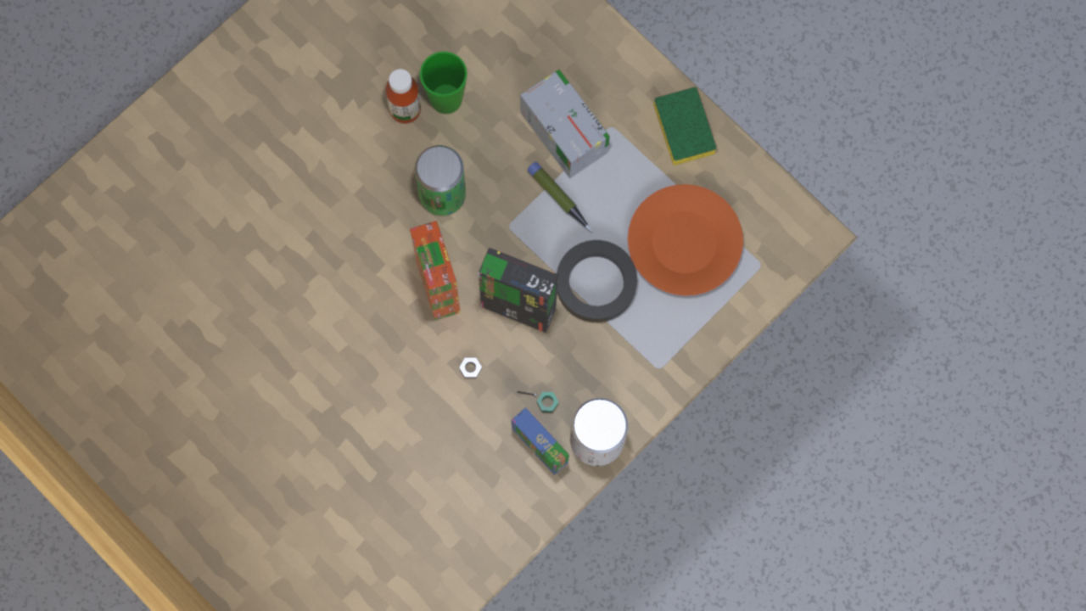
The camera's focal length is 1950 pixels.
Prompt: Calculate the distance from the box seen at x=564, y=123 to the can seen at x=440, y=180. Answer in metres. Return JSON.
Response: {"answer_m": 0.20}

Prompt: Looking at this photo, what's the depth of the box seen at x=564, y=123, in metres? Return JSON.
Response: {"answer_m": 2.69}

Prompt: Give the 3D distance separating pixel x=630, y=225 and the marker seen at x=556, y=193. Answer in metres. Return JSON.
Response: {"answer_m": 0.11}

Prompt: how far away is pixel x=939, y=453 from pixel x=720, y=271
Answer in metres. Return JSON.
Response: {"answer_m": 0.90}

